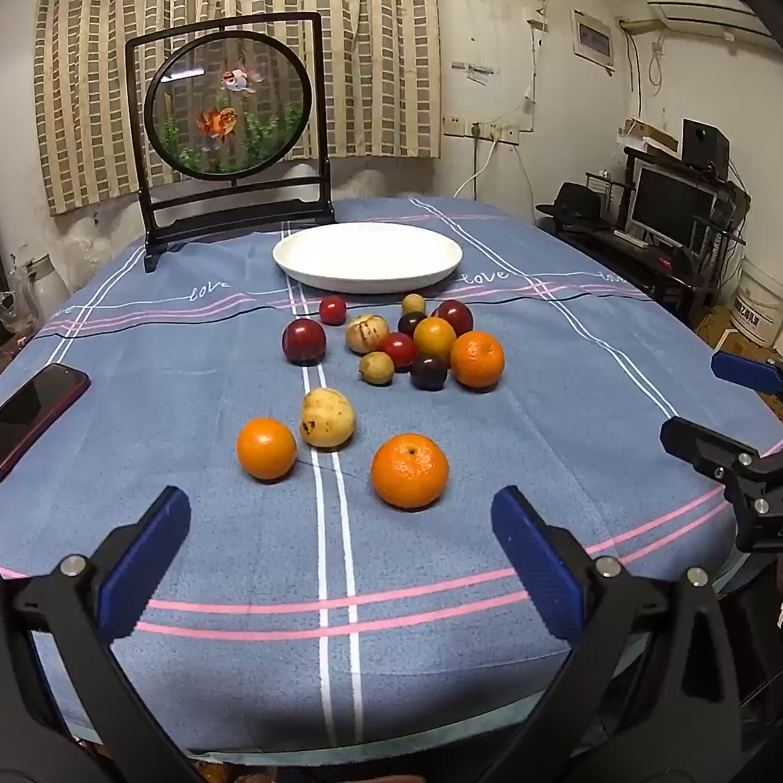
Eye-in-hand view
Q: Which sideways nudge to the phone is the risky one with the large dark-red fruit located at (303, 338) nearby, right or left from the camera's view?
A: right
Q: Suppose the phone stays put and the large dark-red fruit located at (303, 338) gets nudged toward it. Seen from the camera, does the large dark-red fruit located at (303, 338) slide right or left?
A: left
